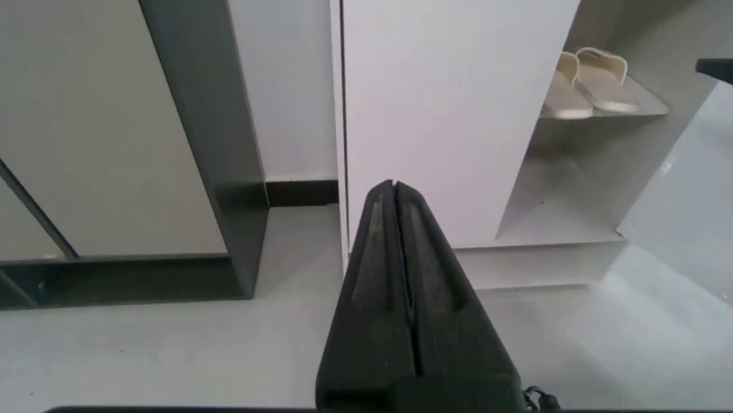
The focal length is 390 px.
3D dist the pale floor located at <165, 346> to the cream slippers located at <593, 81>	81.1 cm
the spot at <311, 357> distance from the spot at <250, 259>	21.0 cm
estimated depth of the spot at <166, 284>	70.2 cm
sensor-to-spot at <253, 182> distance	75.0 cm
